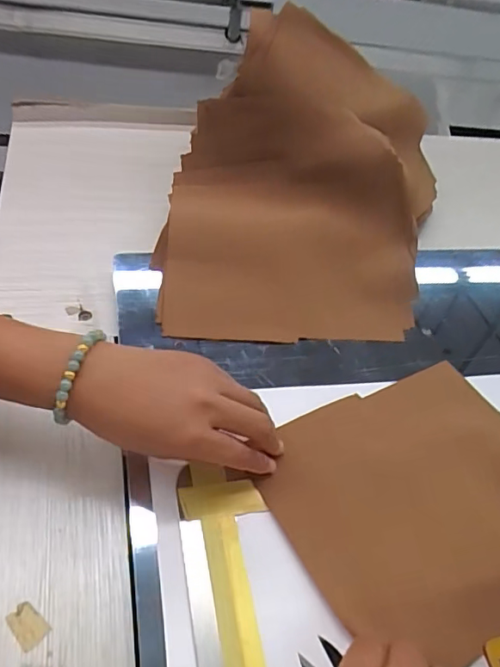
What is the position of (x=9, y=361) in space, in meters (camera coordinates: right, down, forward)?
(-0.152, 0.017, 0.322)

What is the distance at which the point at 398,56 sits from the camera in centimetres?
115.5

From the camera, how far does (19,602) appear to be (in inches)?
12.12

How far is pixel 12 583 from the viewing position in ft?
1.029

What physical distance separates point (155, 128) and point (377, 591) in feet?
2.060

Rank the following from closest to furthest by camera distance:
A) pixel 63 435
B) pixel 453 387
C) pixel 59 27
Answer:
1. pixel 63 435
2. pixel 453 387
3. pixel 59 27

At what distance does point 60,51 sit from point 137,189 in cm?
50.0

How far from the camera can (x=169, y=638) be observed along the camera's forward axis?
30.1 cm

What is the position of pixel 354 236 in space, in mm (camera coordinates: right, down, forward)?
(105, -98, 524)

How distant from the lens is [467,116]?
49.50 inches

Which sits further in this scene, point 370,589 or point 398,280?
point 398,280

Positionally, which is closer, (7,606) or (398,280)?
(7,606)

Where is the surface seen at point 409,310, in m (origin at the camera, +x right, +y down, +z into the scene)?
(0.152, -0.022, 0.495)

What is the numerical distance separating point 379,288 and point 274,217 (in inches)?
4.93

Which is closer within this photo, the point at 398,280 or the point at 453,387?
the point at 453,387

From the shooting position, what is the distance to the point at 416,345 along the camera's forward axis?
48.2 centimetres

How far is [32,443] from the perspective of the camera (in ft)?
1.263

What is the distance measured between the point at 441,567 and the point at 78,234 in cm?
45.8

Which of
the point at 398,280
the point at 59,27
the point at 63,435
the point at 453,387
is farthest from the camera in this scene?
the point at 59,27

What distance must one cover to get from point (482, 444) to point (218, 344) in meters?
0.236

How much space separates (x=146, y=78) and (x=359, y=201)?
2.182 ft

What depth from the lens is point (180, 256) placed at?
0.483 m

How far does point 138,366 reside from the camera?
331 mm
